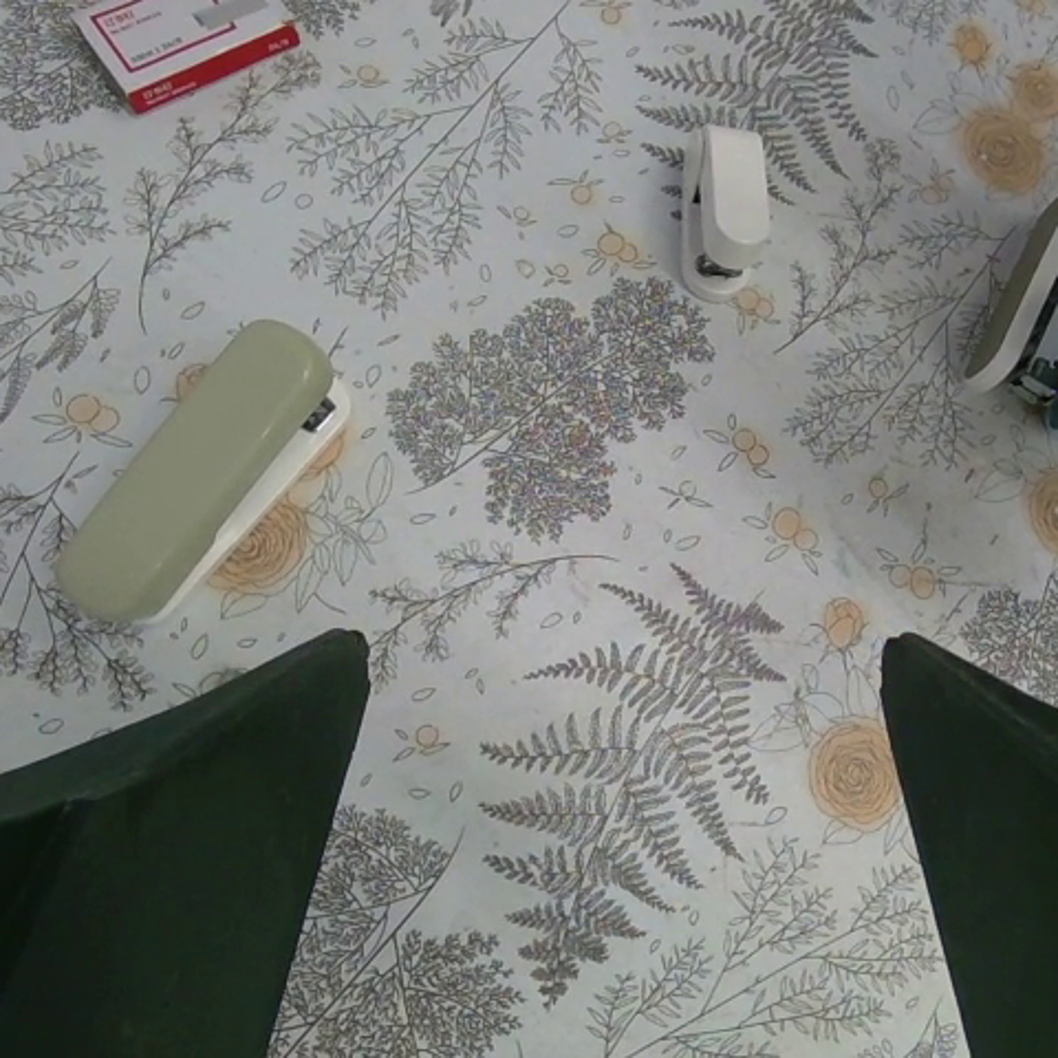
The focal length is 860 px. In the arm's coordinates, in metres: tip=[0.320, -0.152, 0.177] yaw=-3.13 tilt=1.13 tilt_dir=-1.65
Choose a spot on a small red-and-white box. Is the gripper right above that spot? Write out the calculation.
Small red-and-white box: at (162, 49)
Where the gripper would land: (538, 704)
Offset right in the image ~ -0.148 m
Offset up in the image ~ 0.233 m
Image right, in the arm's axes = (cos(yaw), sin(yaw)) = (cos(-3.13), sin(-3.13)) = (-1.000, -0.012)
Image up, in the arm's axes = (-sin(yaw), cos(yaw)) = (0.012, -1.000)
Move = offset right * image right + offset up * image up = -0.148 * (-1.000, -0.012) + 0.233 * (0.012, -1.000) = (0.151, -0.231) m
New position = tip + move = (0.320, -0.152) + (0.151, -0.231) = (0.471, -0.383) m
Distance to move = sqrt(0.151**2 + (-0.231)**2) = 0.276 m
Lined up (within 0.02 m)? 0.276 >= 0.02, so no
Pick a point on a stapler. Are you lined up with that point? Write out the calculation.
Stapler: at (270, 406)
Where the gripper would land: (538, 704)
Offset right in the image ~ -0.089 m
Offset up in the image ~ 0.084 m
Image right, in the arm's axes = (cos(yaw), sin(yaw)) = (cos(-3.13), sin(-3.13)) = (-1.000, -0.012)
Image up, in the arm's axes = (-sin(yaw), cos(yaw)) = (0.012, -1.000)
Move = offset right * image right + offset up * image up = -0.089 * (-1.000, -0.012) + 0.084 * (0.012, -1.000) = (0.090, -0.083) m
New position = tip + move = (0.320, -0.152) + (0.090, -0.083) = (0.410, -0.235) m
Distance to move = sqrt(0.090**2 + (-0.083)**2) = 0.122 m
Lined up (within 0.02 m)? 0.122 >= 0.02, so no
